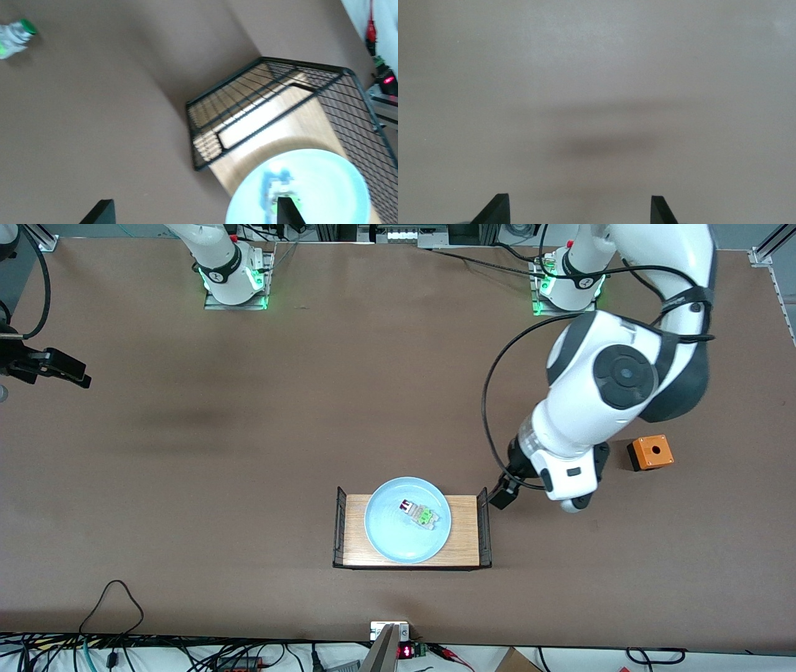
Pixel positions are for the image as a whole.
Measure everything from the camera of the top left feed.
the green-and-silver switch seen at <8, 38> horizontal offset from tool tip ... 284 mm to the left
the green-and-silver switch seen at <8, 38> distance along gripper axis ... 234 mm
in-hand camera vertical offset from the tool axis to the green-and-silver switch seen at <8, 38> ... 131 mm up
